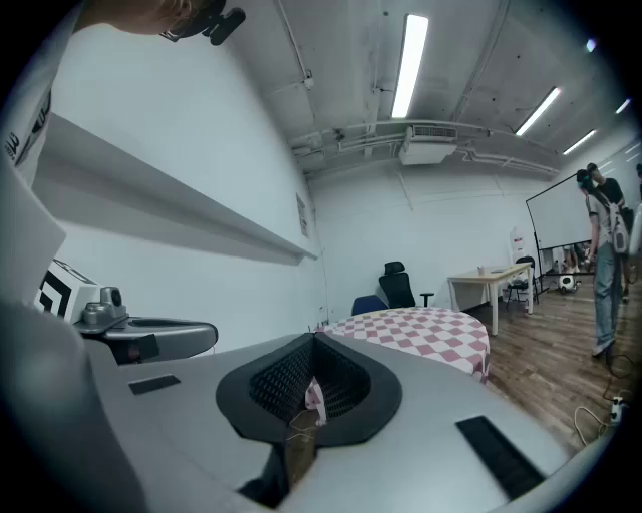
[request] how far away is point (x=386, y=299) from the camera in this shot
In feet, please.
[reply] 7.3 feet
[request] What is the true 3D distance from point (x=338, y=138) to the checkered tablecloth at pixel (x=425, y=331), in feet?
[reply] 6.9 feet
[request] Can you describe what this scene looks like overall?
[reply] This is a wide fisheye view of a white-walled room with a wood-look floor and long bright ceiling lights. A grey device with a dark mesh-lined opening fills the foreground, with a cloth-covered table, chairs and a desk beyond it. People are standing on the right near a large white board.
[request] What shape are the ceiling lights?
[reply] They are long, narrow, straight strips.
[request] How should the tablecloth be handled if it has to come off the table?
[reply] Clear anything off the top first, then lift the cloth by its edges and fold it inward.
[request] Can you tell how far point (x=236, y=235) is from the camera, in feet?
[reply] 2.8 feet
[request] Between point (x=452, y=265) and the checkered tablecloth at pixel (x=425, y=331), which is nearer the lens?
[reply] the checkered tablecloth at pixel (x=425, y=331)
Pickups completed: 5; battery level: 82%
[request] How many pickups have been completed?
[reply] 5 pickups have been completed.
